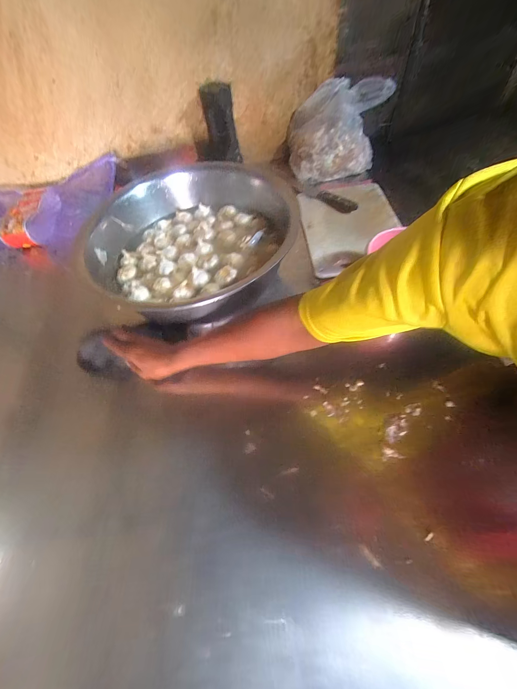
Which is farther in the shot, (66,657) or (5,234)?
(5,234)

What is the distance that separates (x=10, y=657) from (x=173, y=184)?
881 mm

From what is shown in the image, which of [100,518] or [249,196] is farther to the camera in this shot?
[249,196]

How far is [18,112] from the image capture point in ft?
2.455

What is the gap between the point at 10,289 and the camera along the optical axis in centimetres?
82.0

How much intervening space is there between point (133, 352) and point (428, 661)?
1.904 ft

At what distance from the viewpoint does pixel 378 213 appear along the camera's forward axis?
70.7 cm

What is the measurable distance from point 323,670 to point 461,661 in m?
0.157

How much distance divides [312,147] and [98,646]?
114.2 cm

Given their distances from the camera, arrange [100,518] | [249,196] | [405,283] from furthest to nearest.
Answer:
1. [249,196]
2. [100,518]
3. [405,283]

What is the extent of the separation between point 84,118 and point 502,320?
1.109 meters

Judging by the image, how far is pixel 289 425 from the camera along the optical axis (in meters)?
0.462

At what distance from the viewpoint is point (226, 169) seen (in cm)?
65.3

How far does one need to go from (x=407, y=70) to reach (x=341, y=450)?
1.045 meters

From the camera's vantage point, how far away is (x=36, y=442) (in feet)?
1.826

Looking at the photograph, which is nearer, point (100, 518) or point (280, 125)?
point (100, 518)

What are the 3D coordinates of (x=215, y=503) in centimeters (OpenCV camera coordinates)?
(-6.7, 25.1, 42.1)

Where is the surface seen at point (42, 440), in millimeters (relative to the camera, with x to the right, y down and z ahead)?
(-456, 203, 562)

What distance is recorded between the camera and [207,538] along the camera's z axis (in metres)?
0.399

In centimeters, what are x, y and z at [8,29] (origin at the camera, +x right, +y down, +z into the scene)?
(-58.9, -74.2, 62.7)

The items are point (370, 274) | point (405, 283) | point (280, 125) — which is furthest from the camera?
point (280, 125)

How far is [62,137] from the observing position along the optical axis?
2.657ft

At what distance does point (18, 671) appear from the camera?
13.69 inches
